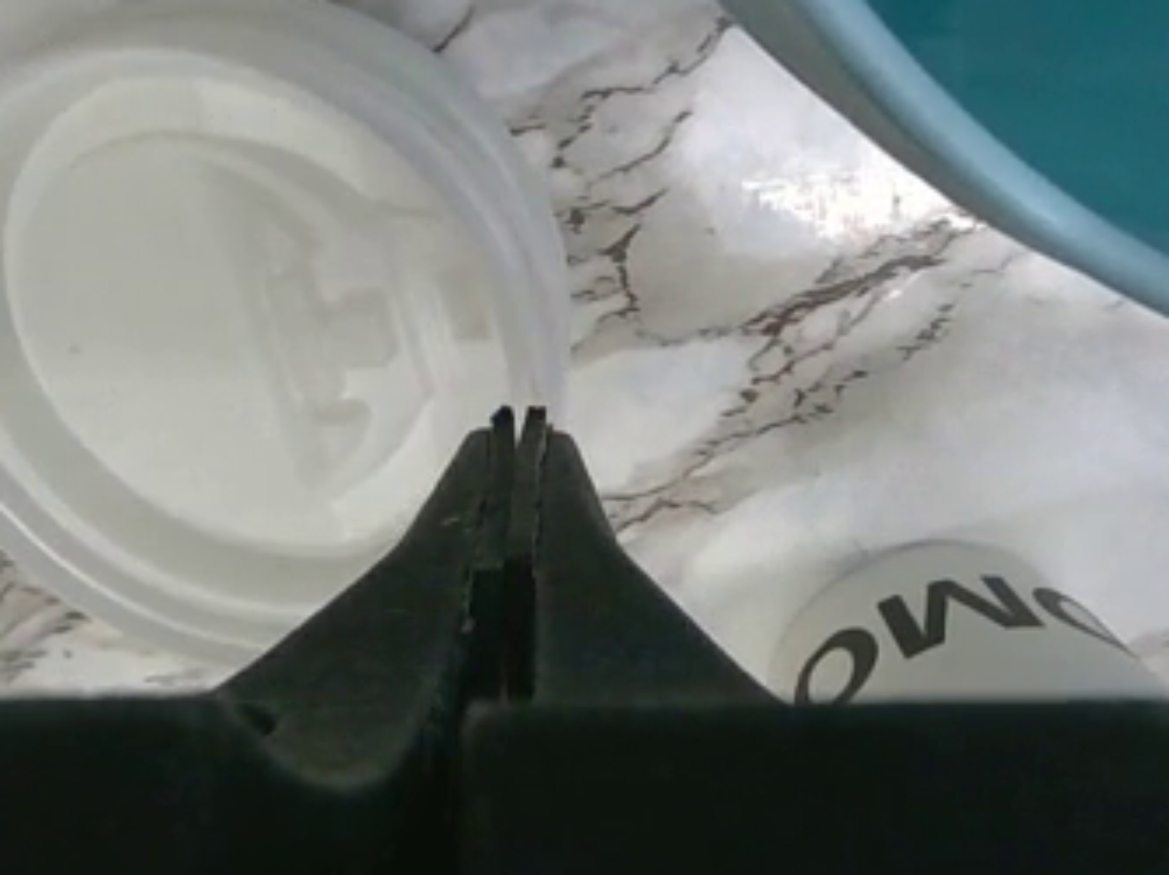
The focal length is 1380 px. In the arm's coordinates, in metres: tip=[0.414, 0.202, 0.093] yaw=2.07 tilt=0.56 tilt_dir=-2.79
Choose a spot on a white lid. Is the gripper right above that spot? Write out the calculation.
White lid: at (225, 264)
Spot straight below the gripper: (502, 295)
Error right in the picture: about -0.040 m
Error up in the picture: about 0.006 m
Picture right, in the arm's axes = (cos(yaw), sin(yaw)) = (cos(2.07), sin(2.07)) = (-0.479, 0.878)
Picture up, in the arm's axes = (-sin(yaw), cos(yaw)) = (-0.878, -0.479)
Move = error right * picture right + error up * picture up = -0.040 * (-0.479, 0.878) + 0.006 * (-0.878, -0.479) = (0.014, -0.038) m
Goal = tip + move = (0.414, 0.202) + (0.014, -0.038) = (0.428, 0.164) m
Length of the move = sqrt(0.014^2 + (-0.038)^2) = 0.040 m
Lined up (within 0.02 m)? 0.040 >= 0.02, so no
